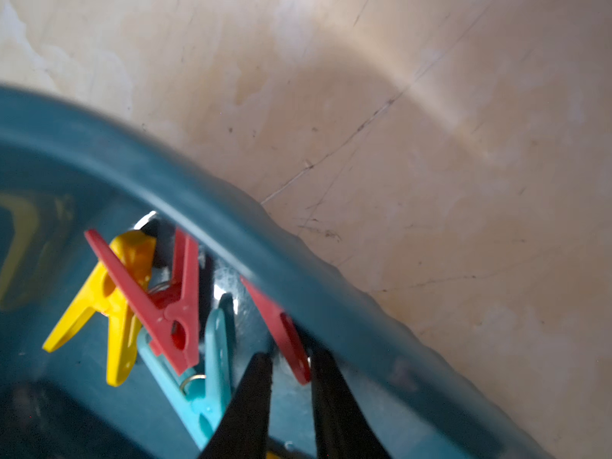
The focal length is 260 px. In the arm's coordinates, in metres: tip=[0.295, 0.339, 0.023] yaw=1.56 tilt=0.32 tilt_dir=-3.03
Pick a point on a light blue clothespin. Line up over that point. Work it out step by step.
Light blue clothespin: at (215, 358)
Where the gripper would land: (288, 373)
Error right in the picture ≈ -0.028 m
Error up in the picture ≈ 0.004 m
Picture right, in the arm's axes = (cos(yaw), sin(yaw)) = (cos(1.56), sin(1.56)) = (0.011, 1.000)
Picture up, in the arm's axes = (-sin(yaw), cos(yaw)) = (-1.000, 0.011)
Move = error right × picture right + error up × picture up = -0.028 × (0.011, 1.000) + 0.004 × (-1.000, 0.011) = (-0.004, -0.028) m
Goal = tip + move = (0.295, 0.339) + (-0.004, -0.028) = (0.291, 0.311) m
Length of the move = √((-0.004)² + (-0.028)²) = 0.028 m
Lined up to begin with (within 0.02 m)? 0.028 ≥ 0.02, so no
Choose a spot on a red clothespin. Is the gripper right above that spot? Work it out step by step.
Red clothespin: at (286, 338)
Where the gripper would land: (288, 373)
Error right in the picture ≈ -0.001 m
Error up in the picture ≈ 0.016 m
Picture right, in the arm's axes = (cos(yaw), sin(yaw)) = (cos(1.56), sin(1.56)) = (0.011, 1.000)
Picture up, in the arm's axes = (-sin(yaw), cos(yaw)) = (-1.000, 0.011)
Move = error right × picture right + error up × picture up = -0.001 × (0.011, 1.000) + 0.016 × (-1.000, 0.011) = (-0.016, -0.001) m
Goal = tip + move = (0.295, 0.339) + (-0.016, -0.001) = (0.279, 0.338) m
Length of the move = √((-0.016)² + (-0.001)²) = 0.016 m
Lined up (within 0.02 m)? 0.016 < 0.02, so yes
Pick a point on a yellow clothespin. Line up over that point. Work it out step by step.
Yellow clothespin: at (117, 301)
Where the gripper would land: (288, 373)
Error right in the picture ≈ -0.060 m
Error up in the picture ≈ 0.025 m
Picture right, in the arm's axes = (cos(yaw), sin(yaw)) = (cos(1.56), sin(1.56)) = (0.011, 1.000)
Picture up, in the arm's axes = (-sin(yaw), cos(yaw)) = (-1.000, 0.011)
Move = error right × picture right + error up × picture up = -0.060 × (0.011, 1.000) + 0.025 × (-1.000, 0.011) = (-0.026, -0.060) m
Goal = tip + move = (0.295, 0.339) + (-0.026, -0.060) = (0.269, 0.279) m
Length of the move = √((-0.026)² + (-0.060)²) = 0.065 m
Lined up to begin with (within 0.02 m)? 0.065 ≥ 0.02, so no
